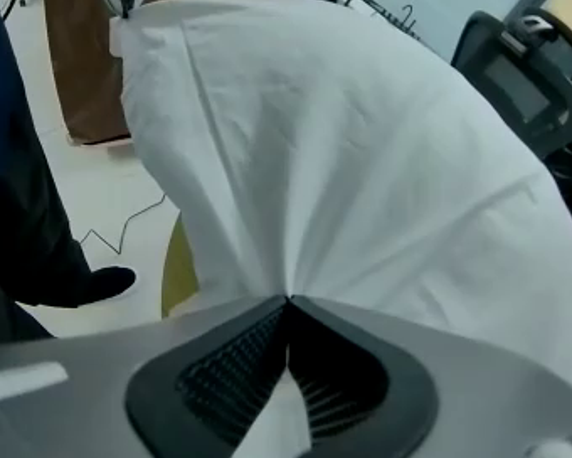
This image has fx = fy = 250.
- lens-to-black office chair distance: 454 mm
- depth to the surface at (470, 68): 592 mm
